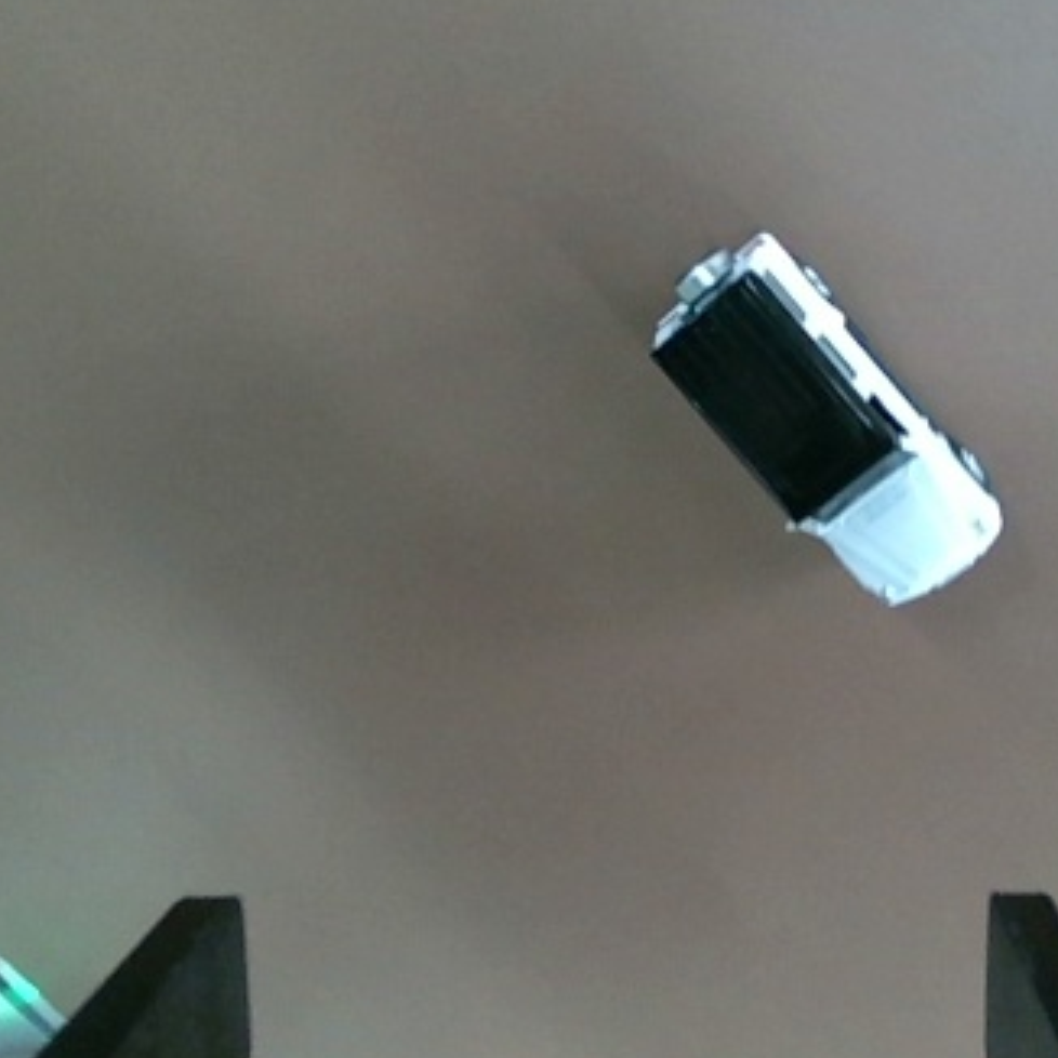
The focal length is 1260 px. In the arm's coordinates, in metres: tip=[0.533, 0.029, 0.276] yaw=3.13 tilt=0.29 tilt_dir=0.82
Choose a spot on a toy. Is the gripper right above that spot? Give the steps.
Toy: pixel (829, 420)
Where the gripper would land: (810, 428)
Gap right in the image ≈ 0.006 m
Gap up in the image ≈ 0.003 m
Image right, in the arm's axes = (cos(yaw), sin(yaw)) = (cos(3.13), sin(3.13)) = (-1.000, 0.012)
Image up, in the arm's axes = (-sin(yaw), cos(yaw)) = (-0.012, -1.000)
Move = gap right · image right + gap up · image up = 0.006 · (-1.000, 0.012) + 0.003 · (-0.012, -1.000) = (-0.006, -0.003) m
New position = tip + move = (0.533, 0.029) + (-0.006, -0.003) = (0.527, 0.026) m
Distance to move = √((-0.006)² + (-0.003)²) = 0.007 m
Lined up (within 0.02 m)? 0.007 < 0.02, so yes
